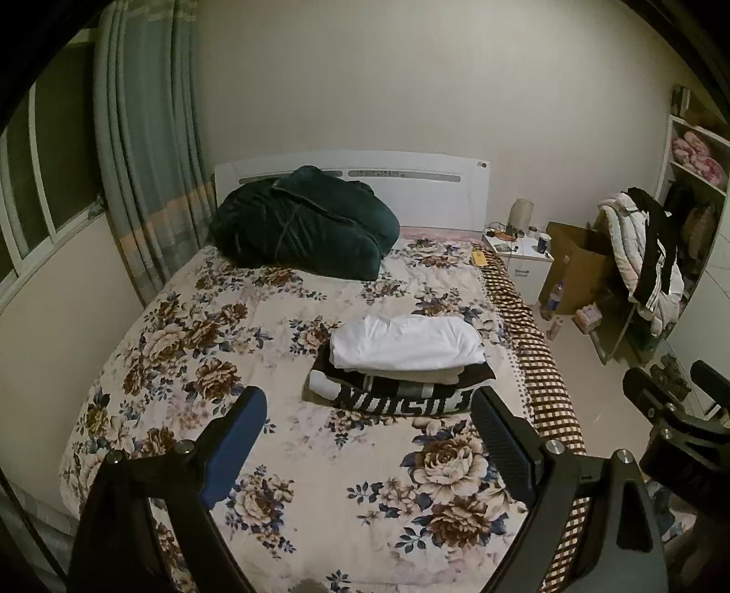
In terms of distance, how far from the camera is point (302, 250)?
122.0cm

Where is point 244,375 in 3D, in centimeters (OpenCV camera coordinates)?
(-37.4, 21.8, 80.8)

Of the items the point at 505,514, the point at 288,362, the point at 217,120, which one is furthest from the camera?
the point at 217,120

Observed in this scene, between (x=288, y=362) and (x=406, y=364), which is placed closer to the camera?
(x=406, y=364)

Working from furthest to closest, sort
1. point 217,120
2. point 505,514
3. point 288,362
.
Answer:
point 217,120 → point 288,362 → point 505,514

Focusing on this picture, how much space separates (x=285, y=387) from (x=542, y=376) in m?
0.837

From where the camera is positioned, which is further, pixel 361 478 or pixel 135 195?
pixel 135 195

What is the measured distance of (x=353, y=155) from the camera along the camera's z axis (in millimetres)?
1534

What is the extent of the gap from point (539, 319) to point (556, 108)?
152.6 cm

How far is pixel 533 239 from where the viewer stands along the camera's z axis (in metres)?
1.644

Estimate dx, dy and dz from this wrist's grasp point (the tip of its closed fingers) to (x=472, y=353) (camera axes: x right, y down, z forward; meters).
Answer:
(0.273, 0.082, 0.515)

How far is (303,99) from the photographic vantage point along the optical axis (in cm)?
135.2

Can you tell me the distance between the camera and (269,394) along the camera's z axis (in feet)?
2.489

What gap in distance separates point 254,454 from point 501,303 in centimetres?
107.1

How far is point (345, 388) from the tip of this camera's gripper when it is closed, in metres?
0.622

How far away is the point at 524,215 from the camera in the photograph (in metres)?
1.612

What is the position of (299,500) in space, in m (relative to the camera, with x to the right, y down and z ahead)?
(-0.148, 0.458, 0.528)

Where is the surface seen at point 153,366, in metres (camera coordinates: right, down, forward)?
(-0.766, 0.223, 0.796)

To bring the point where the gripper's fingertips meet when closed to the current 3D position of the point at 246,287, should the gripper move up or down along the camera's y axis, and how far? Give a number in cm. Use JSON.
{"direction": "up", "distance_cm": 12.0}

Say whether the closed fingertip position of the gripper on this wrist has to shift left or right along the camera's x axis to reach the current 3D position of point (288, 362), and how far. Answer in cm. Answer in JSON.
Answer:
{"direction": "left", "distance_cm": 23.7}

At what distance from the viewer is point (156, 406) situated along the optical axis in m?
0.679

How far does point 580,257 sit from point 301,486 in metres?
1.917

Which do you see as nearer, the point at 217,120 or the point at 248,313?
the point at 248,313

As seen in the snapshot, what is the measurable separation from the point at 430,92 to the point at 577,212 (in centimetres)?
141.2

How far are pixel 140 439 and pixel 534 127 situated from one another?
251.8 cm

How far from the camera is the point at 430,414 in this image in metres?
0.699

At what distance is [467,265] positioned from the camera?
4.377 ft
